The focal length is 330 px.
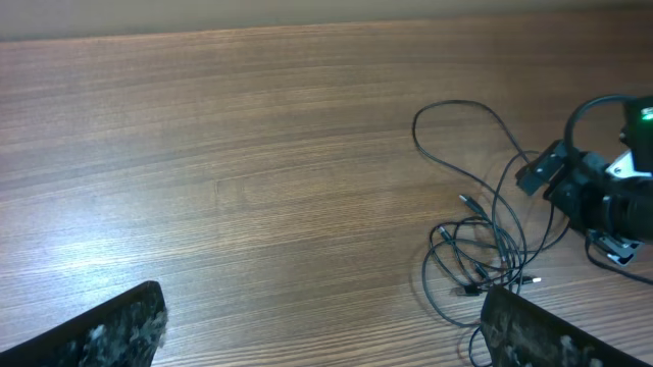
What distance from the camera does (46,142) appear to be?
0.472 m

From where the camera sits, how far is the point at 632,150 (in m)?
0.263

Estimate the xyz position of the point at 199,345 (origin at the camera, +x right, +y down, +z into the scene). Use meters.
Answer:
(-0.156, 0.197, 0.401)

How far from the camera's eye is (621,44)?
0.656 meters

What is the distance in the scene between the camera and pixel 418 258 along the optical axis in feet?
1.528

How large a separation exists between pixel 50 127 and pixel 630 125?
68.2 cm

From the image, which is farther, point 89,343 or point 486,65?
point 486,65

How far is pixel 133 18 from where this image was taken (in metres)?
0.535

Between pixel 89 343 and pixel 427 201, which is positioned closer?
pixel 89 343

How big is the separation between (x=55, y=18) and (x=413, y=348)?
28.24 inches

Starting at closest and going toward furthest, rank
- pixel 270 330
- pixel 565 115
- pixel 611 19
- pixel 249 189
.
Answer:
pixel 270 330 < pixel 249 189 < pixel 565 115 < pixel 611 19

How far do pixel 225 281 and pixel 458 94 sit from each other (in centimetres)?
48.0

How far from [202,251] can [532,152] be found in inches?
21.16

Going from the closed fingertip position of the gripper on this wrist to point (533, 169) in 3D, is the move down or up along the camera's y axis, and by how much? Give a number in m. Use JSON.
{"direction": "up", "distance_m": 0.050}

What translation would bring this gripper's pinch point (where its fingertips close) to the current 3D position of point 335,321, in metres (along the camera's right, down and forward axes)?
(0.011, 0.144, 0.331)

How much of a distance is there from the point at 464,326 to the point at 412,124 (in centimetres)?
30.9

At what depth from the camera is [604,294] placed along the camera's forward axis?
1.555 ft

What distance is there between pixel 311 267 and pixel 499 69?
0.491 meters

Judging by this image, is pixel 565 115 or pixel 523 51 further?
pixel 523 51

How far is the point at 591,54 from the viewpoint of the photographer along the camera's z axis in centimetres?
63.9

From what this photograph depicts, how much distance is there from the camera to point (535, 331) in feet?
0.238

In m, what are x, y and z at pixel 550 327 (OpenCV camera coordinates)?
(0.047, 0.030, 0.069)

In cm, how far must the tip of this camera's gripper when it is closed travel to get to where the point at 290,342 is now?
36.0

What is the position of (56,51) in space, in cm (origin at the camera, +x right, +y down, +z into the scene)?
(-43.4, -21.3, 52.5)

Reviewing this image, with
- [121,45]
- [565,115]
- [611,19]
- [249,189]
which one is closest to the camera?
[249,189]

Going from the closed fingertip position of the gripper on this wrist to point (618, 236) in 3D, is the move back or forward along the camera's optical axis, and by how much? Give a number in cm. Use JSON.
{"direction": "forward", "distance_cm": 20.3}

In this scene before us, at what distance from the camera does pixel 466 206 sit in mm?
500
